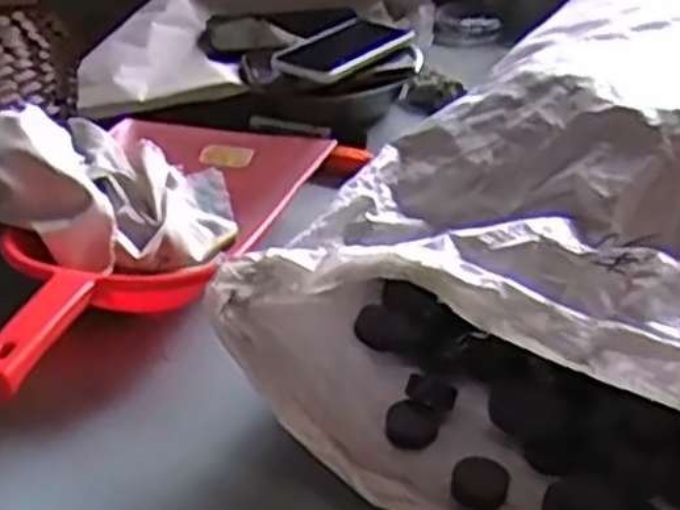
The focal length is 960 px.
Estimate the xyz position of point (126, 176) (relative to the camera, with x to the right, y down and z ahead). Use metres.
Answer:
(-0.174, -0.064, 0.781)

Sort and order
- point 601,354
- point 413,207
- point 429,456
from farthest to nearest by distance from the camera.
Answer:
1. point 413,207
2. point 429,456
3. point 601,354

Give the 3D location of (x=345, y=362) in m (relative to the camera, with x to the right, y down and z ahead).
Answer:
(0.004, 0.074, 0.667)

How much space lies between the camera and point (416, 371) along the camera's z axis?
2.210 feet

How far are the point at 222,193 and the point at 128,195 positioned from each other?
92 mm

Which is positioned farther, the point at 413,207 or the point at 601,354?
the point at 413,207

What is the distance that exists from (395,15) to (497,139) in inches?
18.10

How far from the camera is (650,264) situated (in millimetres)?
577

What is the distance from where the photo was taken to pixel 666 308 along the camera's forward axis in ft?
1.833

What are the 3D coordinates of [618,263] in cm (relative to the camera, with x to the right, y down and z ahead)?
(16.6, 0.5, 58.0)

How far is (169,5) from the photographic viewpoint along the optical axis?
1044 mm

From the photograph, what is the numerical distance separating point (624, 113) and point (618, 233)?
0.297 feet

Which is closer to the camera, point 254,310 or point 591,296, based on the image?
point 591,296

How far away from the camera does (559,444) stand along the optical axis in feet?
1.987

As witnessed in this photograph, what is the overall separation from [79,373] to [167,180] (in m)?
0.213

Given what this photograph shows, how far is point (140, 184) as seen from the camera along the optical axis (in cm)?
77.9

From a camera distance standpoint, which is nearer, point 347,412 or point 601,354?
point 601,354

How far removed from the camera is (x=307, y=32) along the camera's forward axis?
1.106 m

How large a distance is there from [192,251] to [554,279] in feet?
1.034

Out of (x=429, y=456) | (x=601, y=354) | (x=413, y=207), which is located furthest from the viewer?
(x=413, y=207)

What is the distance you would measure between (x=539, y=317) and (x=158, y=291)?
262mm

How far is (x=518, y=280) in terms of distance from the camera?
56.4cm

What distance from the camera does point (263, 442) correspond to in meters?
0.607
